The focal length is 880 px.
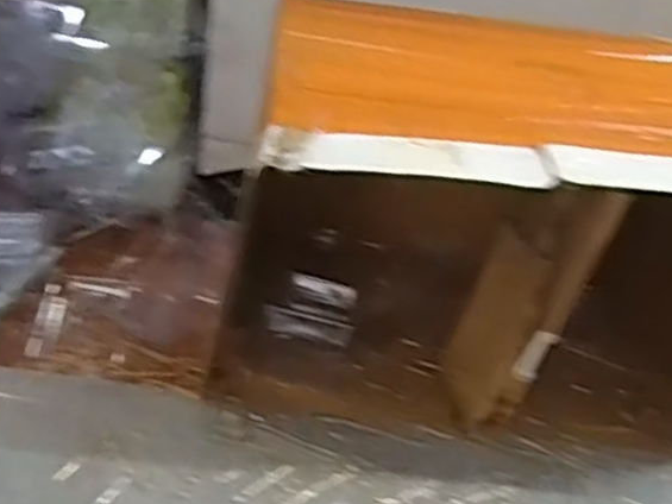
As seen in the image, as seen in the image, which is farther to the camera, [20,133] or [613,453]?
[20,133]

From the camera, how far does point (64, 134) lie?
73.3 cm

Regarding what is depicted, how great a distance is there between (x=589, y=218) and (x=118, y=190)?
0.39 meters

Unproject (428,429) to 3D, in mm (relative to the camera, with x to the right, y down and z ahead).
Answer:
(62, 120, 603)

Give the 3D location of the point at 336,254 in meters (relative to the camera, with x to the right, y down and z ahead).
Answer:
(-0.001, 0.003, 0.735)

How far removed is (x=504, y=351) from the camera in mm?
573

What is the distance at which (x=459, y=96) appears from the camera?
0.59 meters

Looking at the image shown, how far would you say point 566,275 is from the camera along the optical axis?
21.20 inches

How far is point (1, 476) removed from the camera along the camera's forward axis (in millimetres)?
506

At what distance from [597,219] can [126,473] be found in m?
0.32

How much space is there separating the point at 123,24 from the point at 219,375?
12.57 inches

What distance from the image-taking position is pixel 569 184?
0.51m

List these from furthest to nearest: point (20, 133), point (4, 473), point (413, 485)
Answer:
point (20, 133) > point (413, 485) > point (4, 473)

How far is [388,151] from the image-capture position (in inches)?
19.53

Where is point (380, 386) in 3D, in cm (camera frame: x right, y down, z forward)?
(3.1, 9.6, 63.1)

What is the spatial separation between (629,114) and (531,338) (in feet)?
0.53

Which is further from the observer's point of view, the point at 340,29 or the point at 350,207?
the point at 350,207

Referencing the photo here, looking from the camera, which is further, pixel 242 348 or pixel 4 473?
pixel 242 348

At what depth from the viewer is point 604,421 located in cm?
64.0

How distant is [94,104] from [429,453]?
39.6 cm

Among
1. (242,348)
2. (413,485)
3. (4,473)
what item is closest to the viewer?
(4,473)

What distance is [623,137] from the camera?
0.58 m

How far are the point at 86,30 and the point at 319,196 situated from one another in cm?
23.4
